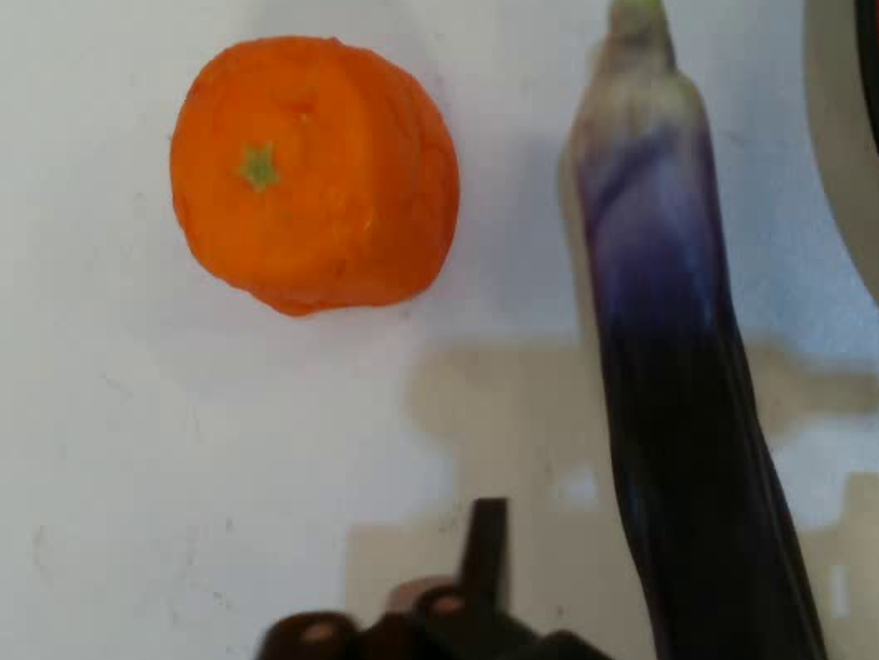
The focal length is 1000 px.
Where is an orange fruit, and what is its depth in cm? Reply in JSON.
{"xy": [318, 170], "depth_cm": 21.0}
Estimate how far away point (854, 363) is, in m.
0.240
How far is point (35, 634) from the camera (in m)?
0.283
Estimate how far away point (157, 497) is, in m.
0.275
